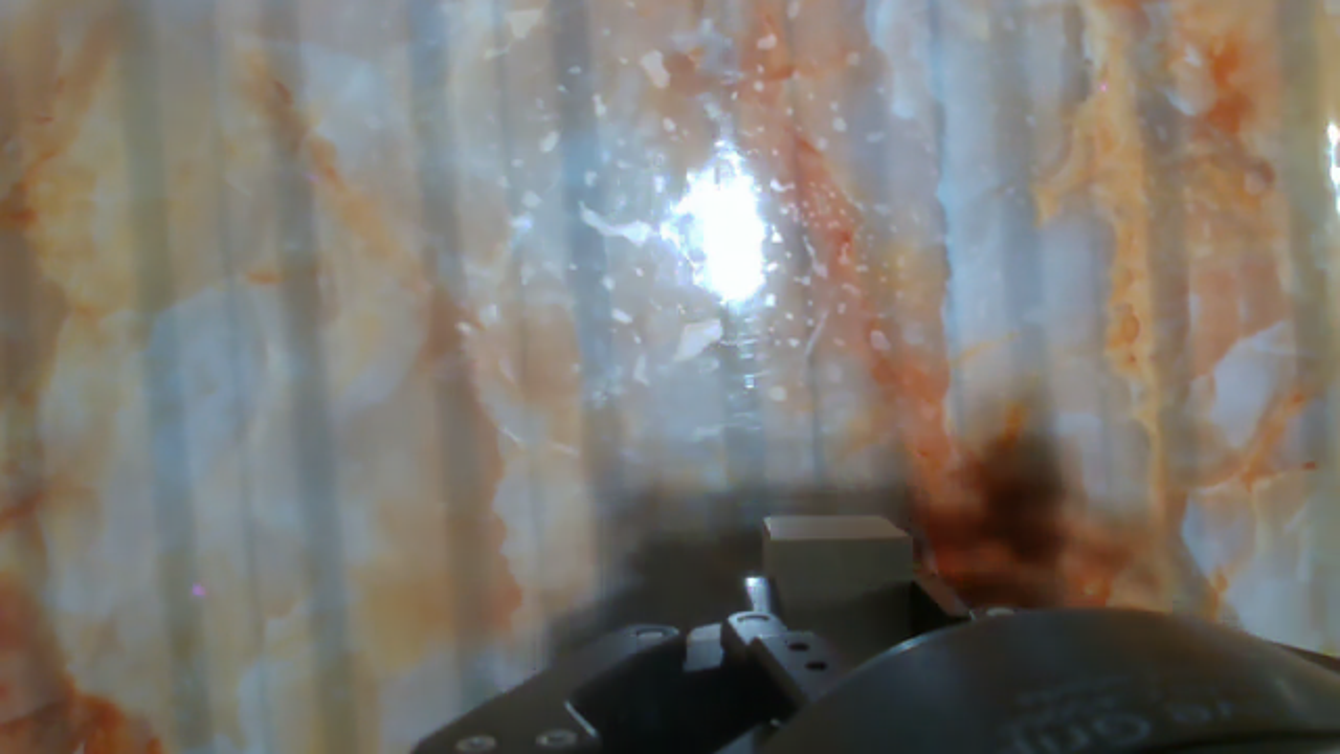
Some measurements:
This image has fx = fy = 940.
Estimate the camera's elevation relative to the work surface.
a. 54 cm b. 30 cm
b.
